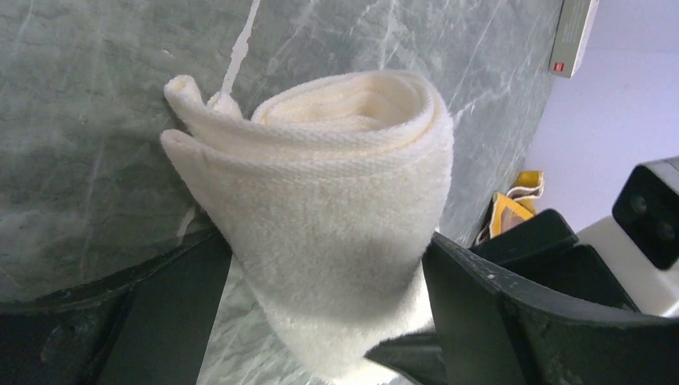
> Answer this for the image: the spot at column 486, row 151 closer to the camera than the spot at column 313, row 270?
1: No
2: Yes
1
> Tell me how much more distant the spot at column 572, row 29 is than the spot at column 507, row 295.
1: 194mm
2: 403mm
2
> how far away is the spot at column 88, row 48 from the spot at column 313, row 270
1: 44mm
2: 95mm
2
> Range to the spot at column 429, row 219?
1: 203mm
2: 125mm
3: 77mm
2
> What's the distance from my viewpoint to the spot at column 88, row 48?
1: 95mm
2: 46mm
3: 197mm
1
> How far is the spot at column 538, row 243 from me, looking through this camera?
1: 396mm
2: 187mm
2
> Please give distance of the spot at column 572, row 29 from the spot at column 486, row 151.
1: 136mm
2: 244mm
2
